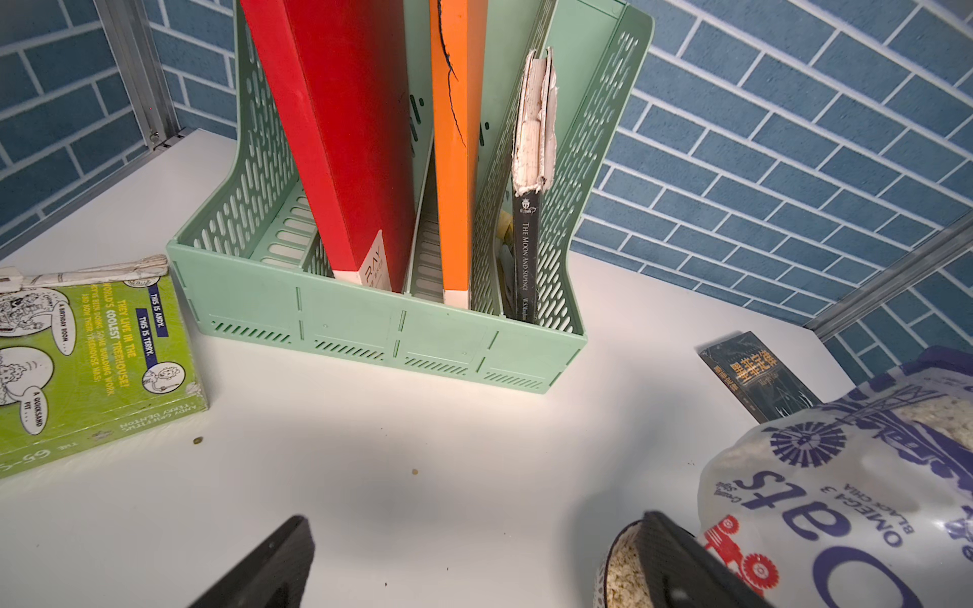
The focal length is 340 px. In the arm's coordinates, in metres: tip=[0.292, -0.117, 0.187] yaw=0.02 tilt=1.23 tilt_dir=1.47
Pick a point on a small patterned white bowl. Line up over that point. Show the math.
Small patterned white bowl: pixel (602, 579)
Where the gripper would land: (384, 598)
Offset right in the image ≈ 0.128 m
Offset up in the image ≈ 0.007 m
Image right, in the arm's axes = (cos(yaw), sin(yaw)) = (cos(0.02), sin(0.02)) = (1.000, 0.020)
Image up, in the arm's axes = (-sin(yaw), cos(yaw)) = (-0.020, 1.000)
Move = offset right · image right + offset up · image up = 0.128 · (1.000, 0.020) + 0.007 · (-0.020, 1.000) = (0.128, 0.010) m
Goal = tip + move = (0.292, -0.117) + (0.128, 0.010) = (0.420, -0.107) m
Distance to move = √(0.128² + 0.010²) = 0.128 m
Lined up already (within 0.02 m)? 0.128 ≥ 0.02, so no
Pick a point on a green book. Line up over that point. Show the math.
Green book: pixel (79, 369)
Where the gripper would land: (384, 598)
Offset right in the image ≈ -0.219 m
Offset up in the image ≈ 0.105 m
Image right, in the arm's axes = (cos(yaw), sin(yaw)) = (cos(0.02), sin(0.02)) = (1.000, 0.020)
Image up, in the arm's axes = (-sin(yaw), cos(yaw)) = (-0.020, 1.000)
Move = offset right · image right + offset up · image up = -0.219 · (1.000, 0.020) + 0.105 · (-0.020, 1.000) = (-0.221, 0.101) m
Goal = tip + move = (0.292, -0.117) + (-0.221, 0.101) = (0.071, -0.016) m
Distance to move = √((-0.221)² + 0.101²) = 0.243 m
Lined up already (within 0.02 m)? 0.243 ≥ 0.02, so no
